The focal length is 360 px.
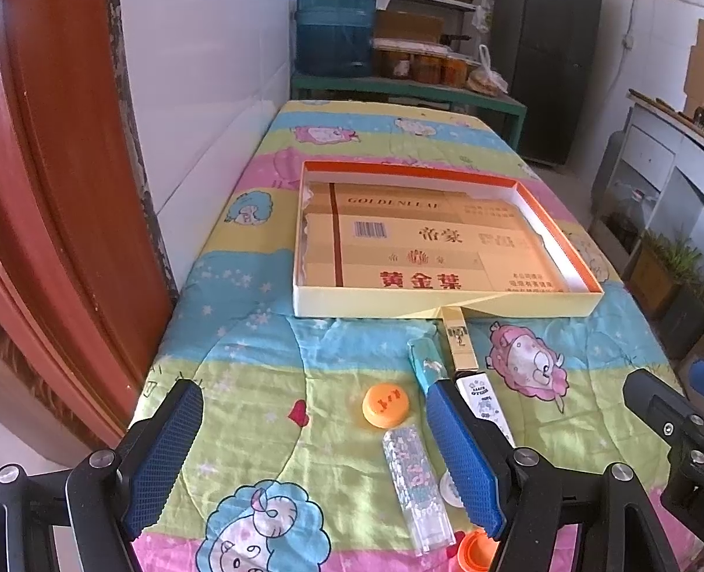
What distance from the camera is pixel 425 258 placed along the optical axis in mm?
349

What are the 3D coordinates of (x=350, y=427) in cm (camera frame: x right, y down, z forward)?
(0.0, 9.1, 21.9)

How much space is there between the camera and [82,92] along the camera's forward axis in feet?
0.429

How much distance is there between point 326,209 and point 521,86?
6.747ft

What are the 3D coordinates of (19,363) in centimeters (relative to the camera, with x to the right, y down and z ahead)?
(-34.8, 8.2, 25.1)

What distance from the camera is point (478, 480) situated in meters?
0.073

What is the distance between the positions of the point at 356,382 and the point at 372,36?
116.1cm

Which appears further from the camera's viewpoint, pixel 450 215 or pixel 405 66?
pixel 405 66

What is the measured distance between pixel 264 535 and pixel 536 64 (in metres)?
2.390

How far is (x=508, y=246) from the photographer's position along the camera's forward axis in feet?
1.260

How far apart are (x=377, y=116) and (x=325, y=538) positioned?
75.3cm

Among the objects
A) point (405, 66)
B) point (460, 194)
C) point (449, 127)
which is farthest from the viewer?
point (405, 66)

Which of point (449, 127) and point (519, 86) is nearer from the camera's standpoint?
point (449, 127)

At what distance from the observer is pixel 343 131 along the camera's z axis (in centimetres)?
61.7

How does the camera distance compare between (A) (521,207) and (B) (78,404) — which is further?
(A) (521,207)

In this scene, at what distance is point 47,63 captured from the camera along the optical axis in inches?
3.85

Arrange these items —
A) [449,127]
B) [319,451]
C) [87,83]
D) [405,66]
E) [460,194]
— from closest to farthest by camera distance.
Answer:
[87,83] → [319,451] → [460,194] → [449,127] → [405,66]

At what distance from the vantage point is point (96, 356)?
0.208 meters

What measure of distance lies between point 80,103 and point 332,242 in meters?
0.257

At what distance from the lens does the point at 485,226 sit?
1.332 feet

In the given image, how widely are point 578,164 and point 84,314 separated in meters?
2.693

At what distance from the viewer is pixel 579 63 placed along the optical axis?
1.605 metres

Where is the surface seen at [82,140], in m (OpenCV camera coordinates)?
(-0.144, -0.081, 0.143)
